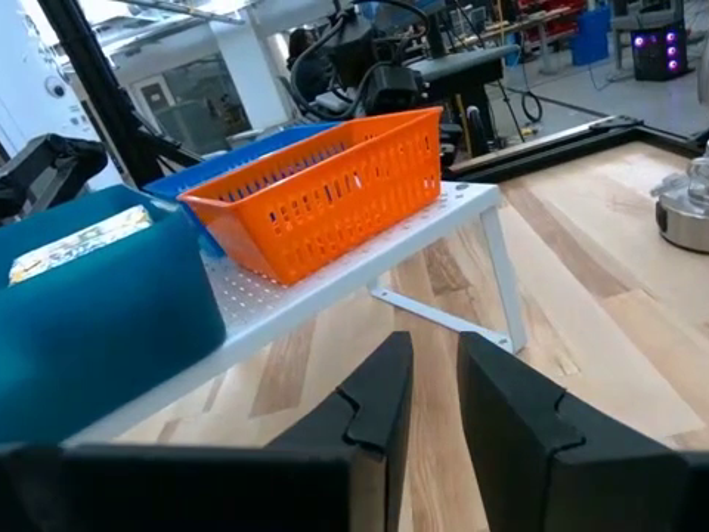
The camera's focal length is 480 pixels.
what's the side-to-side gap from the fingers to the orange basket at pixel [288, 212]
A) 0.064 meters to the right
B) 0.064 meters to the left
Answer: B
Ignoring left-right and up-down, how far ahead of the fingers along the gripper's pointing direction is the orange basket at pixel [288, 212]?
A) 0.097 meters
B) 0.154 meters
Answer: B
